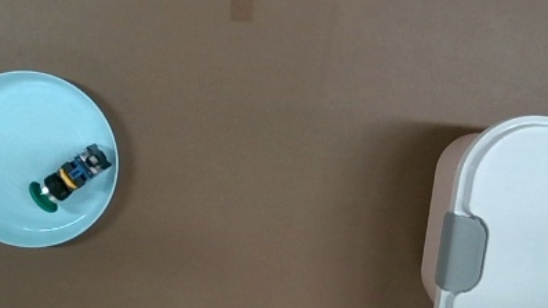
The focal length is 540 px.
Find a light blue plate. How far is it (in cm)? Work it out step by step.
Position in the image: (21, 122)
Opposite edges: (28, 72), (28, 246)
Size in pixels = 246 − 72 = 174 px
True size ≈ 18.2 cm
Distance from the camera = focal length × true size / size in pixels = 540 × 18.2 / 174 = 56.5 cm
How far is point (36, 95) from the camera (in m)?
0.557
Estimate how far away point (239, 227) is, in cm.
58.6
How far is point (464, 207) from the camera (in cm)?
43.6
